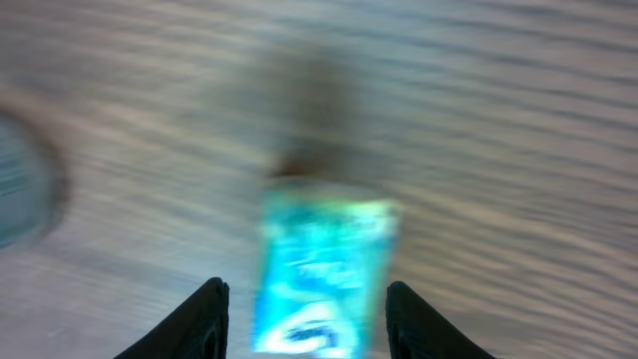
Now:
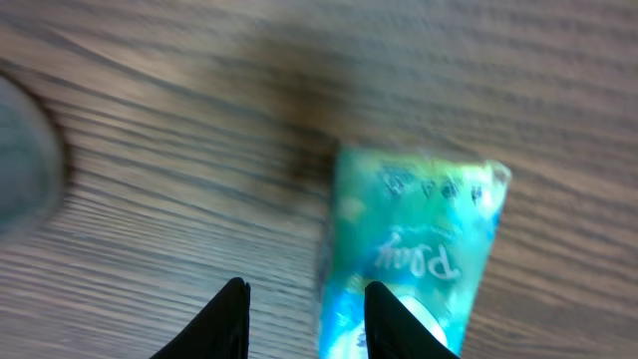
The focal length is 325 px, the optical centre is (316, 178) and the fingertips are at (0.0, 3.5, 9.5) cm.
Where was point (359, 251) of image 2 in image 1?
[286, 265]
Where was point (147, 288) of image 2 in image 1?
[125, 289]
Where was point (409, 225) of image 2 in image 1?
[324, 246]
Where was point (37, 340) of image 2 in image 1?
[35, 329]
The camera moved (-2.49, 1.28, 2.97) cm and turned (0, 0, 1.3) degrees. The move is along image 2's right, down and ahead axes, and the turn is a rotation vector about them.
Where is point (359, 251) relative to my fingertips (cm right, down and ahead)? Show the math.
Match in image 1: (286, 265)
Lens distortion: small
Without the rotation = (286, 265) rotated by (0, 0, -1.3) degrees = (288, 266)
Parallax in x = 288 - 359 = -71 px
Pixels from centre = 288 - 316 = -28 px
Depth = (focal length * move right - pixels from centre * move ahead) / parallax = (325 * (-2.49) - (-28) * 2.97) / (-71) = (-809.25 - (-83.16)) / (-71) = -726.09 / (-71) = 10.2 cm
Right of the camera = (x - centre x) * depth / focal length = (359 - 316) * 10.2 / 325 = 1.3 cm
Down from the camera = (y - centre y) * depth / focal length = (251 - 178) * 10.2 / 325 = 2.3 cm
Offset = (right, down, depth) - fingertips = (1.3, 2.3, 10.2) - (0.0, 3.5, 9.5) = (1.3, -1.2, 0.7) cm
Would the fingertips close on that exact spot? maybe
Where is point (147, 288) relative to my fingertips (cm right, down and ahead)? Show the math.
Match in image 1: (125, 289)
Lens distortion: small
Without the rotation = (125, 289) rotated by (0, 0, -1.3) degrees = (128, 293)
Parallax in x = 128 - 147 = -19 px
Pixels from centre = 128 - 316 = -188 px
Depth = (focal length * move right - pixels from centre * move ahead) / parallax = (325 * (-2.49) - (-188) * 2.97) / (-19) = (-809.25 - (-558.36)) / (-19) = -250.89 / (-19) = 13.2 cm
Right of the camera = (x - centre x) * depth / focal length = (147 - 316) * 13.2 / 325 = -6.9 cm
Down from the camera = (y - centre y) * depth / focal length = (288 - 178) * 13.2 / 325 = 4.5 cm
Offset = (right, down, depth) - fingertips = (-6.9, 4.5, 13.2) - (0.0, 3.5, 9.5) = (-6.9, 1.0, 3.7) cm
Would the fingertips close on that exact spot? no
